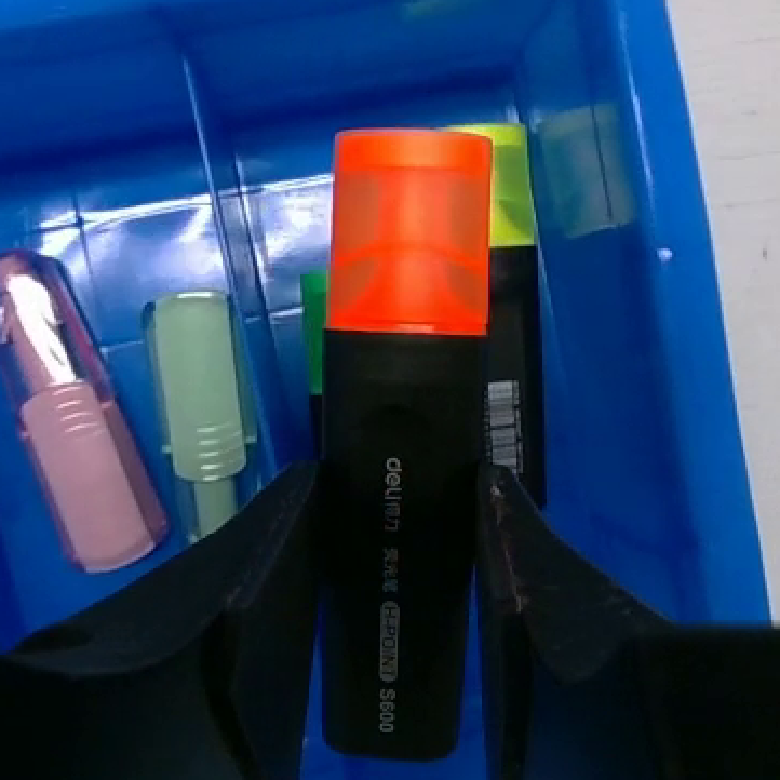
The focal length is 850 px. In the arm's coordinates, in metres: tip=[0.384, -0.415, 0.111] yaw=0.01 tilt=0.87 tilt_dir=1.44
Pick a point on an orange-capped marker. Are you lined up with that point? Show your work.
Orange-capped marker: pixel (400, 400)
Spot straight below the gripper: (400, 481)
Gap right in the picture ≈ -0.001 m
Gap up in the picture ≈ 0.015 m
Picture right, in the arm's axes = (cos(yaw), sin(yaw)) = (cos(0.01), sin(0.01)) = (1.000, 0.010)
Picture up, in the arm's axes = (-sin(yaw), cos(yaw)) = (-0.010, 1.000)
Move = gap right · picture right + gap up · picture up = -0.001 · (1.000, 0.010) + 0.015 · (-0.010, 1.000) = (-0.001, 0.015) m
Target = tip + move = (0.384, -0.415) + (-0.001, 0.015) = (0.383, -0.400) m
Length of the move = √((-0.001)² + 0.015²) = 0.015 m
Lined up (within 0.02 m)? 0.015 < 0.02, so yes
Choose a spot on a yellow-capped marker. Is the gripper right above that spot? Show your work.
Yellow-capped marker: pixel (508, 206)
Spot straight below the gripper: (400, 481)
Gap right in the picture ≈ 0.037 m
Gap up in the picture ≈ 0.062 m
Picture right, in the arm's axes = (cos(yaw), sin(yaw)) = (cos(0.01), sin(0.01)) = (1.000, 0.010)
Picture up, in the arm's axes = (-sin(yaw), cos(yaw)) = (-0.010, 1.000)
Move = gap right · picture right + gap up · picture up = 0.037 · (1.000, 0.010) + 0.062 · (-0.010, 1.000) = (0.036, 0.062) m
Target = tip + move = (0.384, -0.415) + (0.036, 0.062) = (0.420, -0.353) m
Length of the move = √(0.036² + 0.062²) = 0.072 m
Lined up (within 0.02 m)? 0.072 ≥ 0.02, so no
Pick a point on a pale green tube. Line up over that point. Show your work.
Pale green tube: pixel (199, 411)
Spot straight below the gripper: (400, 481)
Gap right in the picture ≈ -0.043 m
Gap up in the picture ≈ 0.008 m
Picture right, in the arm's axes = (cos(yaw), sin(yaw)) = (cos(0.01), sin(0.01)) = (1.000, 0.010)
Picture up, in the arm's axes = (-sin(yaw), cos(yaw)) = (-0.010, 1.000)
Move = gap right · picture right + gap up · picture up = -0.043 · (1.000, 0.010) + 0.008 · (-0.010, 1.000) = (-0.043, 0.008) m
Target = tip + move = (0.384, -0.415) + (-0.043, 0.008) = (0.341, -0.407) m
Length of the move = √((-0.043)² + 0.008²) = 0.044 m
Lined up before the move (within 0.02 m)? 0.044 ≥ 0.02, so no
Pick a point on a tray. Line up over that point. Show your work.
Tray: pixel (686, 292)
Spot straight below the gripper: (400, 481)
Gap right in the picture ≈ 0.056 m
Gap up in the picture ≈ 0.034 m
Picture right, in the arm's axes = (cos(yaw), sin(yaw)) = (cos(0.01), sin(0.01)) = (1.000, 0.010)
Picture up, in the arm's axes = (-sin(yaw), cos(yaw)) = (-0.010, 1.000)
Move = gap right · picture right + gap up · picture up = 0.056 · (1.000, 0.010) + 0.034 · (-0.010, 1.000) = (0.056, 0.035) m
Target = tip + move = (0.384, -0.415) + (0.056, 0.035) = (0.440, -0.380) m
Length of the move = √(0.056² + 0.035²) = 0.066 m
Lined up before the move (within 0.02 m)? 0.066 ≥ 0.02, so no
